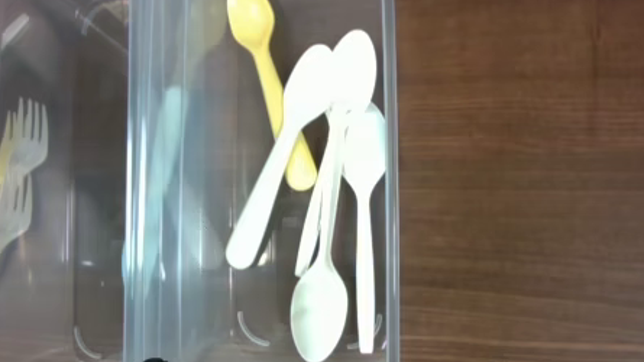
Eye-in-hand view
Between pixel x=614, y=19 and pixel x=107, y=223, which is nearer the lens? pixel x=614, y=19
Between pixel x=141, y=19 and pixel x=365, y=135, which is nearer the lens? pixel x=141, y=19
Distance of pixel x=251, y=73 relative to pixel x=614, y=19? 24.5 centimetres
Now find how far pixel x=107, y=223 is from pixel x=365, y=87. 21.9 centimetres
